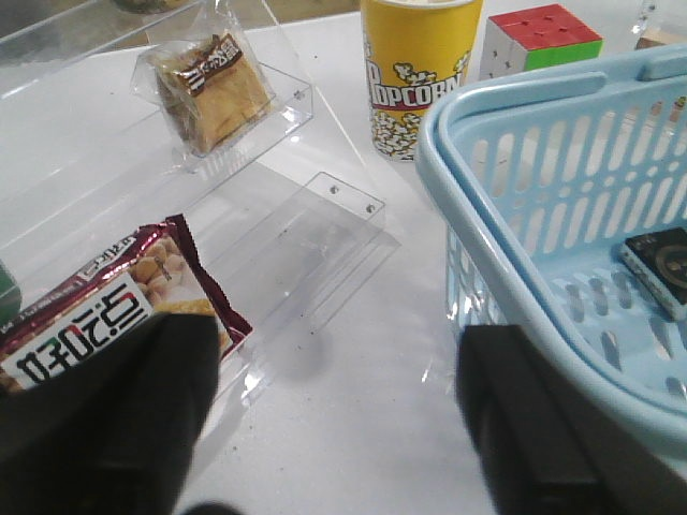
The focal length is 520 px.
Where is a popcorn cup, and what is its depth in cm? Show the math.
Location: (419, 42)
Endpoints: (367, 80), (464, 80)
Size in pixels = 464 - 367 = 97 px
True size ≈ 9.3 cm
Depth = focal length · true size / size in pixels = 520 · 9.3 / 97 = 49.9 cm
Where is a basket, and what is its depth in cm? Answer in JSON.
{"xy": [535, 244], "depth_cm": 43.1}
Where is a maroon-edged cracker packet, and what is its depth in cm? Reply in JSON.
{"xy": [148, 274], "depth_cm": 32.8}
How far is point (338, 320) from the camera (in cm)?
43.4
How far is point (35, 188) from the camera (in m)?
0.558
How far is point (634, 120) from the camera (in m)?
0.373
